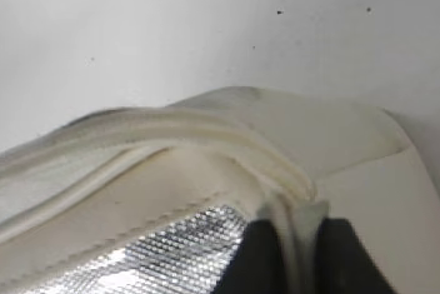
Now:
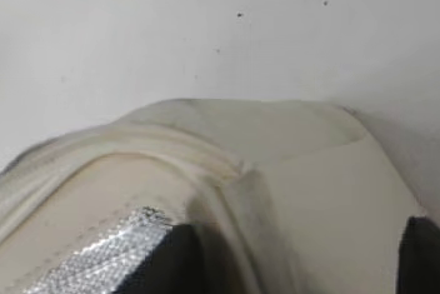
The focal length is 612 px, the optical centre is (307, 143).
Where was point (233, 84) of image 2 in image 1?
[264, 81]
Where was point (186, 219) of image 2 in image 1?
moved
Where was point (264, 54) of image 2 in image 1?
[299, 54]
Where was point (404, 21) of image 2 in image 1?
out of view
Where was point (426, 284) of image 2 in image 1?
on the gripper
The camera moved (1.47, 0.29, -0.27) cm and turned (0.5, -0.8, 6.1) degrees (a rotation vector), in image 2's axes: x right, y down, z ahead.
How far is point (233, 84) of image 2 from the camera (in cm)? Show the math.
In image 1: (264, 81)
Lens distortion: small
Without the rotation = (264, 81) rotated by (-0.5, 0.8, -6.1) degrees = (267, 91)
Parallax in x = 267 - 233 = 34 px
Pixels from centre = 267 - 307 = -40 px
Depth = (focal length * move right - pixels from centre * move ahead) / parallax = (612 * 1.47 - (-40) * (-0.27)) / 34 = (899.64 - 10.8) / 34 = 888.84 / 34 = 26.1 cm
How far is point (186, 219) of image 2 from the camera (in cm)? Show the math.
In image 1: it moved, so can't triangulate
Depth by eye ~ 11.9 cm
